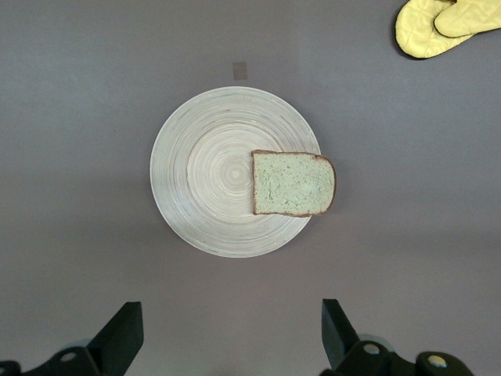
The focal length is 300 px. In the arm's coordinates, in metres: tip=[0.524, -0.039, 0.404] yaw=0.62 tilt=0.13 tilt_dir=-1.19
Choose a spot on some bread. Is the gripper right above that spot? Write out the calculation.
Bread: at (294, 182)
Going straight down, the gripper lands at: (253, 181)
Offset right in the image ≈ 0.070 m
Offset up in the image ≈ 0.000 m
Image right, in the arm's axes = (cos(yaw), sin(yaw)) = (cos(0.62), sin(0.62)) = (0.814, 0.581)
Image up, in the arm's axes = (-sin(yaw), cos(yaw)) = (-0.581, 0.814)
Move = offset right × image right + offset up × image up = 0.070 × (0.814, 0.581) + 0.000 × (-0.581, 0.814) = (0.057, 0.041) m
Goal = tip + move = (0.524, -0.039) + (0.057, 0.041) = (0.581, 0.002) m
Length of the move = √(0.057² + 0.041²) = 0.070 m
Lined up (within 0.02 m)? 0.070 ≥ 0.02, so no
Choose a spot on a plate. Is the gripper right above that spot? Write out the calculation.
Plate: at (200, 164)
Going straight down, the gripper lands at: (253, 181)
Offset right in the image ≈ -0.096 m
Offset up in the image ≈ 0.029 m
Image right, in the arm's axes = (cos(yaw), sin(yaw)) = (cos(0.62), sin(0.62)) = (0.814, 0.581)
Image up, in the arm's axes = (-sin(yaw), cos(yaw)) = (-0.581, 0.814)
Move = offset right × image right + offset up × image up = -0.096 × (0.814, 0.581) + 0.029 × (-0.581, 0.814) = (-0.095, -0.032) m
Goal = tip + move = (0.524, -0.039) + (-0.095, -0.032) = (0.429, -0.071) m
Length of the move = √((-0.095)² + (-0.032)²) = 0.100 m
Lined up (within 0.02 m)? 0.100 ≥ 0.02, so no
